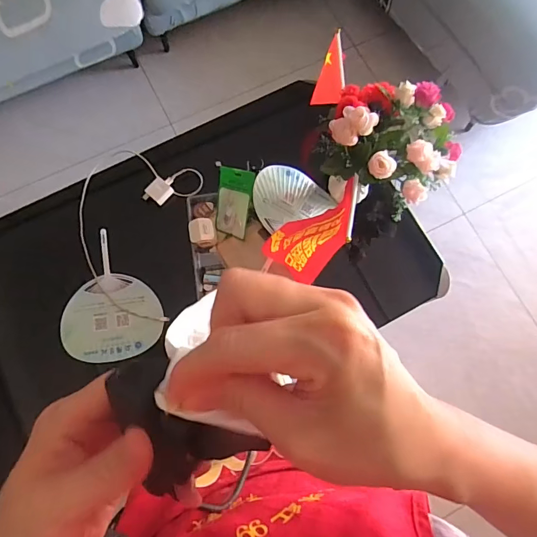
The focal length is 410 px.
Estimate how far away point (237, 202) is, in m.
0.94
